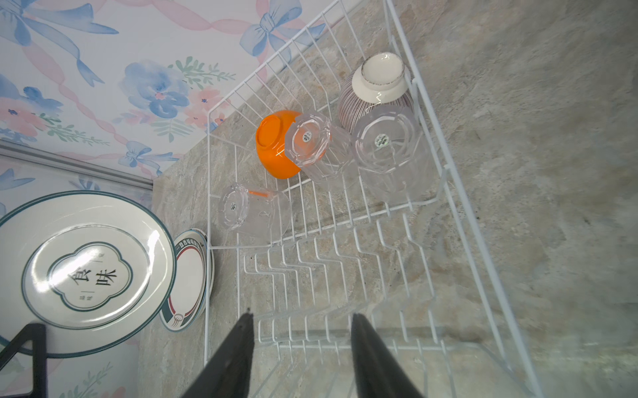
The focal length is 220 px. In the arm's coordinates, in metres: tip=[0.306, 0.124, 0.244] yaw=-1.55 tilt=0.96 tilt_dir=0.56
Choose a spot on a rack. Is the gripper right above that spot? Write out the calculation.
Rack: pixel (351, 261)
Going straight down, the gripper lands at: (408, 293)
Offset right in the image ~ -0.073 m
Offset up in the image ~ 0.038 m
Image right, in the arm's axes = (cos(yaw), sin(yaw)) = (cos(-1.55), sin(-1.55)) = (0.021, -1.000)
Image up, in the arm's axes = (-sin(yaw), cos(yaw)) = (1.000, 0.021)
Move = offset right * image right + offset up * image up = -0.073 * (0.021, -1.000) + 0.038 * (1.000, 0.021) = (0.036, 0.074) m
Target = tip + move = (0.306, 0.124) + (0.036, 0.074) = (0.342, 0.198) m
Distance to move = sqrt(0.036**2 + 0.074**2) = 0.082 m
Lined up (within 0.02 m)? 0.082 >= 0.02, so no
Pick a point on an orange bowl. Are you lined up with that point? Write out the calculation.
Orange bowl: pixel (275, 123)
Going straight down, the gripper lands at: (408, 293)
Offset right in the image ~ -0.149 m
Offset up in the image ~ 0.239 m
Image right, in the arm's axes = (cos(yaw), sin(yaw)) = (cos(-1.55), sin(-1.55)) = (0.021, -1.000)
Image up, in the arm's axes = (-sin(yaw), cos(yaw)) = (1.000, 0.021)
Move = offset right * image right + offset up * image up = -0.149 * (0.021, -1.000) + 0.239 * (1.000, 0.021) = (0.236, 0.154) m
Target = tip + move = (0.306, 0.124) + (0.236, 0.154) = (0.542, 0.278) m
Distance to move = sqrt(0.236**2 + 0.154**2) = 0.282 m
Lined up (within 0.02 m)? 0.282 >= 0.02, so no
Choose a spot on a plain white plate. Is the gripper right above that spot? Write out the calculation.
Plain white plate: pixel (87, 263)
Going straight down, the gripper lands at: (408, 293)
Offset right in the image ~ -0.307 m
Offset up in the image ~ 0.034 m
Image right, in the arm's axes = (cos(yaw), sin(yaw)) = (cos(-1.55), sin(-1.55)) = (0.021, -1.000)
Image up, in the arm's axes = (-sin(yaw), cos(yaw)) = (1.000, 0.021)
Move = offset right * image right + offset up * image up = -0.307 * (0.021, -1.000) + 0.034 * (1.000, 0.021) = (0.028, 0.308) m
Target = tip + move = (0.306, 0.124) + (0.028, 0.308) = (0.334, 0.432) m
Distance to move = sqrt(0.028**2 + 0.308**2) = 0.309 m
Lined up (within 0.02 m)? 0.309 >= 0.02, so no
